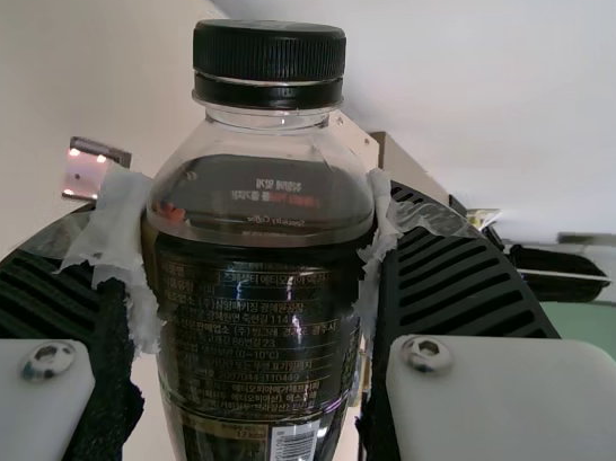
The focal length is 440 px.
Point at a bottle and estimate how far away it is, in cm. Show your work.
Position in the image: (257, 221)
Edge pixels: (142, 240), (368, 240)
Span in the image = 368 - 142 = 226 px
Physical span ≈ 5.2 cm
Depth = focal length · physical span / span in the image = 440 · 5.2 / 226 = 10.1 cm
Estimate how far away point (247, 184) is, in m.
0.100
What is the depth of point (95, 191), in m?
0.371
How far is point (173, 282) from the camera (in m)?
0.098
